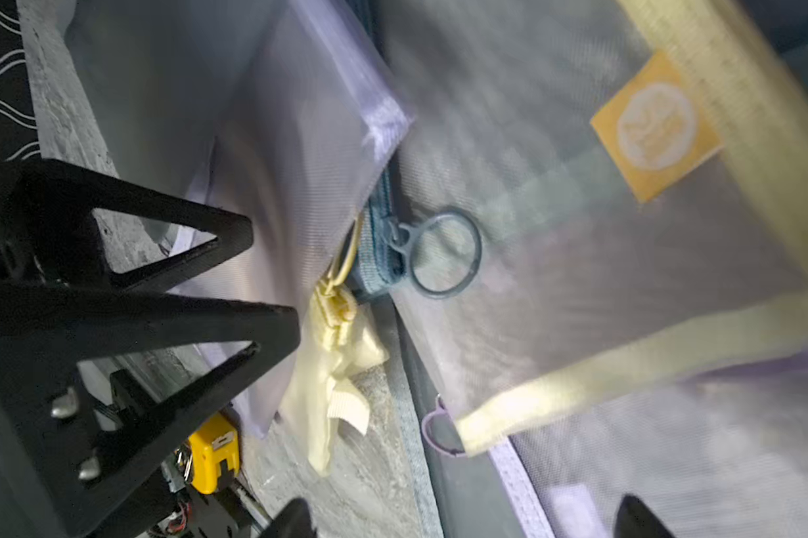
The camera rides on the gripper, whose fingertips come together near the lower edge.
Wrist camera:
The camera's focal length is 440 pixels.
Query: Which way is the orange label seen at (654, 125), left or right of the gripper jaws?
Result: right
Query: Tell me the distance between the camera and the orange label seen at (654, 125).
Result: approximately 10.6 cm
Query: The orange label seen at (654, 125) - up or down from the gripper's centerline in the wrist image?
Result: up
